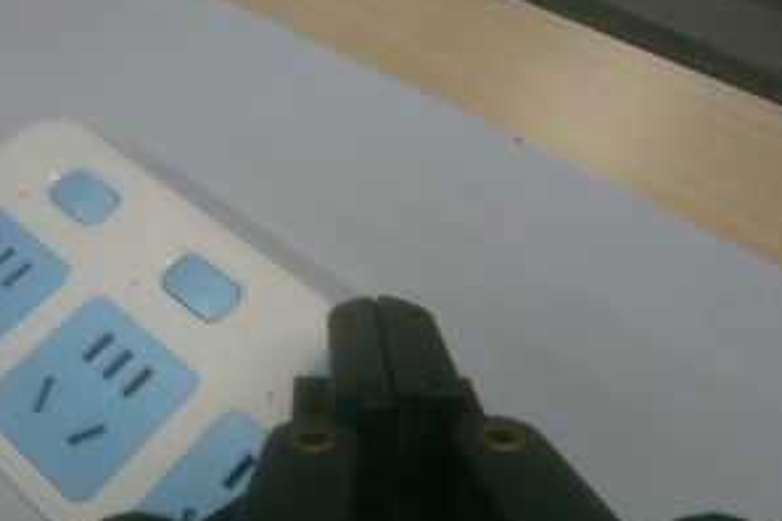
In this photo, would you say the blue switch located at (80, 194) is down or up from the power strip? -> Up.
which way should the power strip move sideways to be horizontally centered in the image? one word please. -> Right.
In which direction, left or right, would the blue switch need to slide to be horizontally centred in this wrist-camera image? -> Right.
